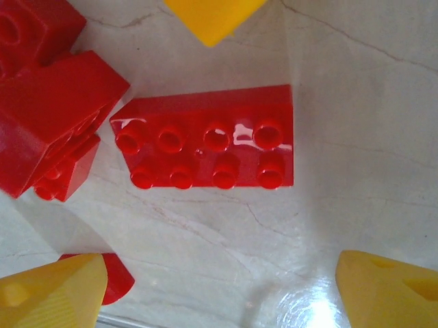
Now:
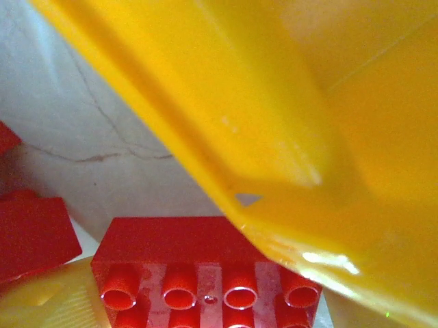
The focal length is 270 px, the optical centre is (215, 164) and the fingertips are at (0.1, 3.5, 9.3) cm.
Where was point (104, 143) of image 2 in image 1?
[139, 5]
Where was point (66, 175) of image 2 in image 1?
[115, 42]
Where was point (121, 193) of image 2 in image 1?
[159, 56]
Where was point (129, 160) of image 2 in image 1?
[161, 20]
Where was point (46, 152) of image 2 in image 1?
[99, 22]
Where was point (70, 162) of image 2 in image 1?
[117, 29]
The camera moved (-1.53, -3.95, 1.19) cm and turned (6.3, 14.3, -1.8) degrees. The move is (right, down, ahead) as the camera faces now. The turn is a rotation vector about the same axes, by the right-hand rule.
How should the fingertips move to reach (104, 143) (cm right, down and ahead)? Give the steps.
In image 1: (139, 5)
Lens distortion: small
Corrected for the turn = (139, 5) rotated by (-6.3, -14.3, 1.8) degrees = (71, 25)
Disparity in y = 25 - 143 = -118 px
Pixels from centre = 25 - 164 = -139 px
Depth = (focal length * move down - pixels from centre * move ahead) / disparity = (270 * (-3.95) - (-139) * 1.19) / (-118) = (-1066.5 - (-165.41)) / (-118) = -901.09 / (-118) = 7.6 cm
Right of the camera = (x - centre x) * depth / focal length = (104 - 215) * 7.6 / 270 = -3.1 cm
Down from the camera = (y - centre y) * depth / focal length = (143 - 164) * 7.6 / 270 = -0.6 cm
From the fingertips = (right, down, depth) - fingertips = (-3.1, -0.6, 7.6) - (0.1, 3.5, 9.3) = (-3.2, -4.1, -1.7) cm
Between the fingers? no
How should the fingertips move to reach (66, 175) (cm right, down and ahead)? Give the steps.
In image 1: (115, 42)
Lens distortion: small
Corrected for the turn = (115, 42) rotated by (-6.3, -14.3, 1.8) degrees = (40, 58)
Disparity in y = 58 - 175 = -117 px
Pixels from centre = 58 - 164 = -106 px
Depth = (focal length * move down - pixels from centre * move ahead) / disparity = (270 * (-3.95) - (-106) * 1.19) / (-117) = (-1066.5 - (-126.14)) / (-117) = -940.36 / (-117) = 8.0 cm
Right of the camera = (x - centre x) * depth / focal length = (66 - 215) * 8.0 / 270 = -4.4 cm
Down from the camera = (y - centre y) * depth / focal length = (175 - 164) * 8.0 / 270 = 0.3 cm
From the fingertips = (right, down, depth) - fingertips = (-4.4, 0.3, 8.0) - (0.1, 3.5, 9.3) = (-4.5, -3.2, -1.3) cm
Between the fingers? no
